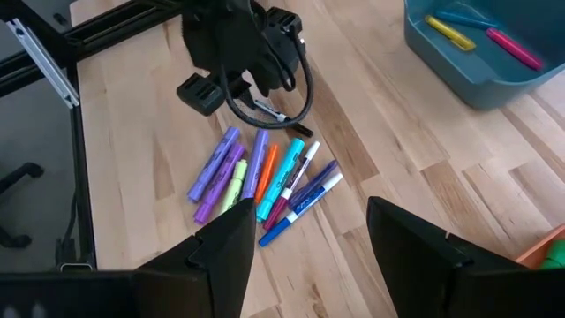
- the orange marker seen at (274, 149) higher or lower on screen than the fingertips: higher
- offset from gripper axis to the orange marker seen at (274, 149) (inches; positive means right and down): -1.2, +2.9
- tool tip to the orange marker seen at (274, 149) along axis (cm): 28.5
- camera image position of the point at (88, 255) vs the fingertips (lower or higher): lower
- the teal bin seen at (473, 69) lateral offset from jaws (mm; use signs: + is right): +252
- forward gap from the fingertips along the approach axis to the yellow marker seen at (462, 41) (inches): 13.8
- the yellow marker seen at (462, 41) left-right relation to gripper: right
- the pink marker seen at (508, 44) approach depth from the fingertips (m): 0.330
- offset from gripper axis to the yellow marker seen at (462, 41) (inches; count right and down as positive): +9.5, -2.8
